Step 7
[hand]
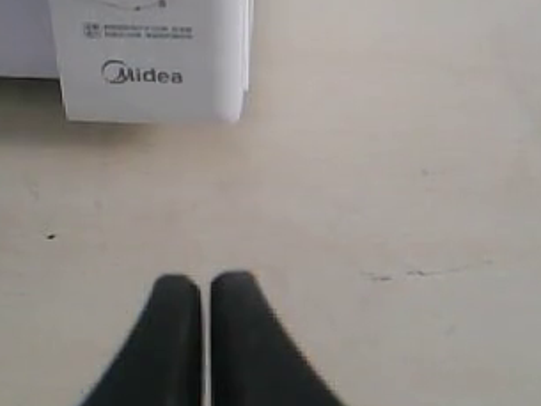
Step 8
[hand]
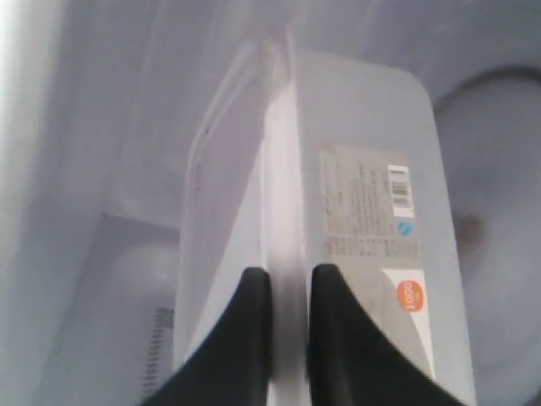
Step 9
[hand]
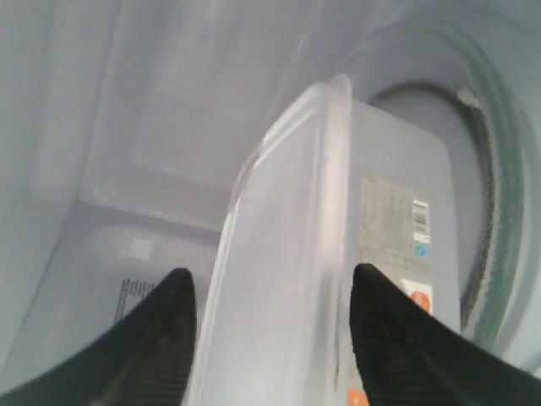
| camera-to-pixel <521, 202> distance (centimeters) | 15.8 |
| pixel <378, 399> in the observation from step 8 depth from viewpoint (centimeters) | 6.9 |
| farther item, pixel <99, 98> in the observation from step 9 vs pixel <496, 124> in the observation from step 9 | pixel <99, 98> in the observation from step 9 |
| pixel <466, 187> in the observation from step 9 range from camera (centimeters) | 18.0 |
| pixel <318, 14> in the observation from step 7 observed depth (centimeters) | 49.0 |
